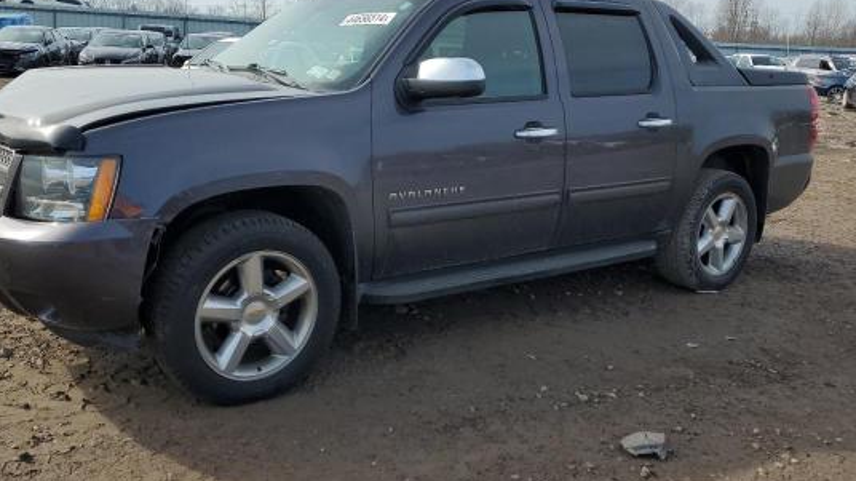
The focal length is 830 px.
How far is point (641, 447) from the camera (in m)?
3.35
